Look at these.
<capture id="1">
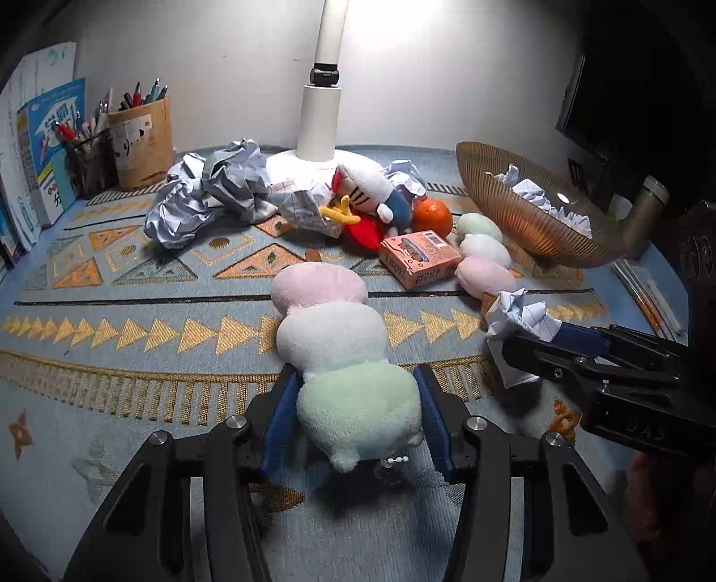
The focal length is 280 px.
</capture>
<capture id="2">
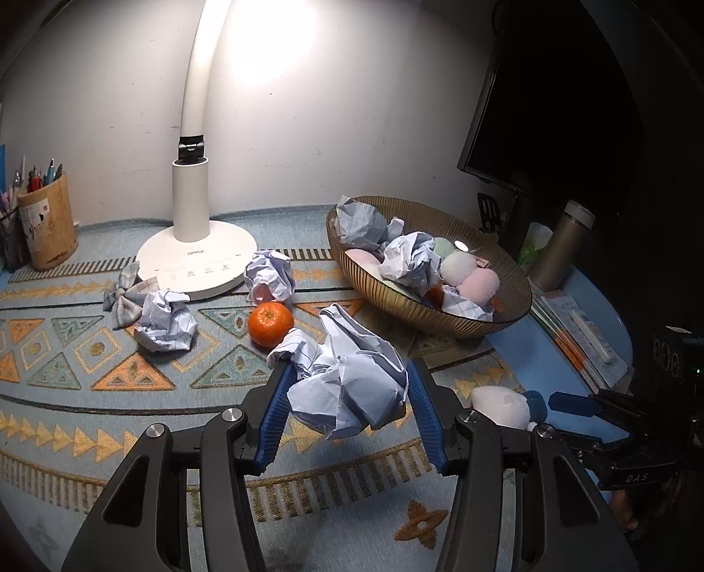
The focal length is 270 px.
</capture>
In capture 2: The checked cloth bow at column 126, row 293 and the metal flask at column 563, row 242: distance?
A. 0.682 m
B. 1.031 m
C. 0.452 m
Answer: A.
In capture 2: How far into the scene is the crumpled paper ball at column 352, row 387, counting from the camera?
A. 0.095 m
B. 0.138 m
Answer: A.
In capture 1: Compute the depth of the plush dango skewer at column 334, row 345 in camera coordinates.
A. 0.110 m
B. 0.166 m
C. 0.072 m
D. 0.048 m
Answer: A.
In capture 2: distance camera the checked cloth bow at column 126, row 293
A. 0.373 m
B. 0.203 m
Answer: B.
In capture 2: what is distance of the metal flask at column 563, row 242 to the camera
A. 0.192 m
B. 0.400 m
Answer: B.
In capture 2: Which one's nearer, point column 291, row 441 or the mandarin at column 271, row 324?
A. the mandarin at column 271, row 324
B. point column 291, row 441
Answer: B.
